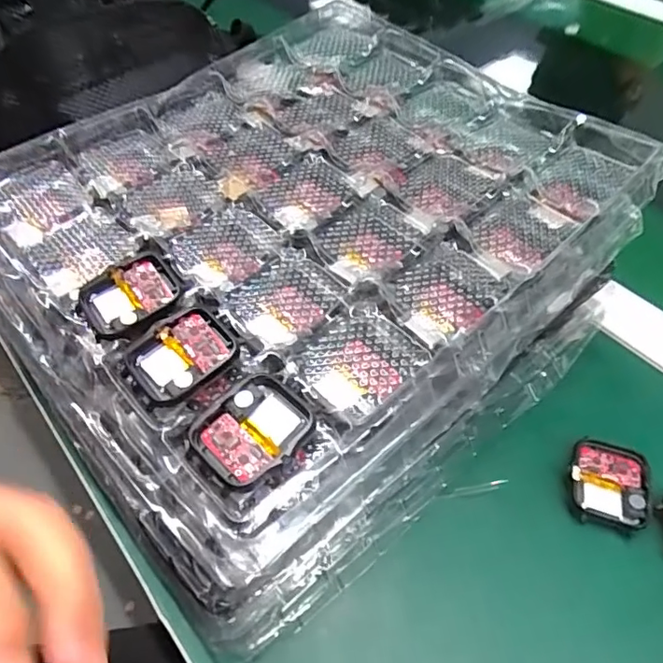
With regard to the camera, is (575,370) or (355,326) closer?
(355,326)

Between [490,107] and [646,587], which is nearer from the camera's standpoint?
[646,587]

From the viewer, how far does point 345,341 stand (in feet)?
0.800

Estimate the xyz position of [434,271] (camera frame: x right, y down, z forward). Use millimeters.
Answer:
(51, -30, 267)

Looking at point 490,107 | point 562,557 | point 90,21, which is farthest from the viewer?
point 90,21

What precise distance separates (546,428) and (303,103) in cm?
25.6

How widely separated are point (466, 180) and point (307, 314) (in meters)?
0.130

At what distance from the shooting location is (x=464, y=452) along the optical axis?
280 millimetres

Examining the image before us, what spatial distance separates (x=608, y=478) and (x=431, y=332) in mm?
128

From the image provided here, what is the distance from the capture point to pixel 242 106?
1.164 feet

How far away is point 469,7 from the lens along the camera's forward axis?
0.896 metres

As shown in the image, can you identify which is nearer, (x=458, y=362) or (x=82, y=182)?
(x=458, y=362)

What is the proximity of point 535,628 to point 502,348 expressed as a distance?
0.439 ft

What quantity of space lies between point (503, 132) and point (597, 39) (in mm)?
881

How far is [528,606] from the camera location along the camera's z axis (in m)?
0.258

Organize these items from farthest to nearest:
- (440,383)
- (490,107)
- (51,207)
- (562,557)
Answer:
(490,107)
(51,207)
(562,557)
(440,383)

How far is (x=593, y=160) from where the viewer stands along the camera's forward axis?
31.3 centimetres

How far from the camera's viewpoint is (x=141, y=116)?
1.111 feet

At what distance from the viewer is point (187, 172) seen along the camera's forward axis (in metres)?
0.321

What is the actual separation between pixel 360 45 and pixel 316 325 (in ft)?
0.792

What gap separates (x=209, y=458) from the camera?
206 mm

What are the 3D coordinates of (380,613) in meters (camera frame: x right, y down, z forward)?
(0.023, 0.133, 0.251)

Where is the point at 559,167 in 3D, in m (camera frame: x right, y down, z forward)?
(0.130, -0.093, 0.313)
